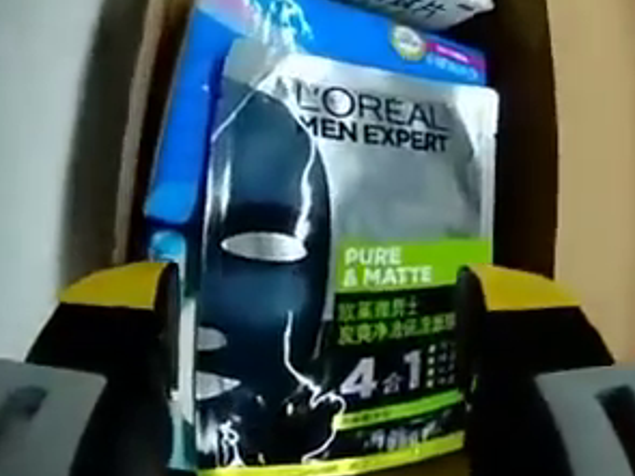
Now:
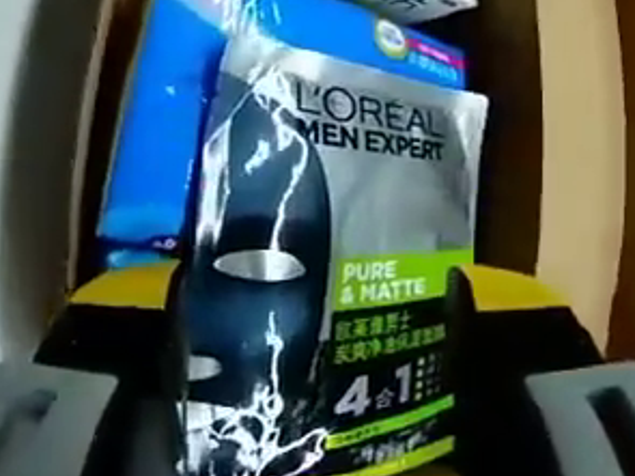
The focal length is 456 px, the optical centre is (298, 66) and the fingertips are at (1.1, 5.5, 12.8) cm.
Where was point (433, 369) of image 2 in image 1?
[445, 357]
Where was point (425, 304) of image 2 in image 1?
[433, 292]
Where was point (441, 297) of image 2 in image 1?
[451, 287]
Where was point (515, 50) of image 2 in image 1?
[531, 48]
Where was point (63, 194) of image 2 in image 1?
[117, 192]
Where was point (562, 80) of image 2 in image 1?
[579, 75]
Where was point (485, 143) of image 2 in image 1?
[500, 137]
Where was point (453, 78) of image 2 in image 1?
[473, 77]
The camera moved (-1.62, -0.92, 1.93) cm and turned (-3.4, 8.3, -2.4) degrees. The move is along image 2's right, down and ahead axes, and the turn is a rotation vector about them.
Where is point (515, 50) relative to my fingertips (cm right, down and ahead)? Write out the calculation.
Same point in image 1: (531, 48)
Lens distortion: large, but it has little effect on this depth
Without the rotation = (531, 48) rotated by (3.4, -8.3, 2.4) degrees = (455, 31)
Shift in x = 455 - 515 = -60 px
Pixels from centre = 455 - 298 = 157 px
Depth = (focal length · move right - pixels from centre · move ahead) / shift = (456 · (-1.62) - 157 · 1.93) / (-60) = (-738.72 - 303.01) / (-60) = -1041.73 / (-60) = 17.4 cm
Right of the camera ≈ 9.0 cm
Down from the camera ≈ -0.6 cm
Offset = (right, down, depth) - fingertips = (9.0, -0.6, 17.4) - (1.1, 5.5, 12.8) = (7.9, -6.1, 4.6) cm
Between the fingers? no
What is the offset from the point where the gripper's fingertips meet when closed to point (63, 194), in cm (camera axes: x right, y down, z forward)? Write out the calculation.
Same point in image 1: (117, 192)
Lens distortion: too large to triangulate
Depth ≈ 15.8 cm
Right of the camera ≈ -9.3 cm
Down from the camera ≈ 5.1 cm
Offset = (right, down, depth) - fingertips = (-9.3, 5.1, 15.8) - (1.1, 5.5, 12.8) = (-10.4, -0.4, 3.0) cm
Between the fingers? no
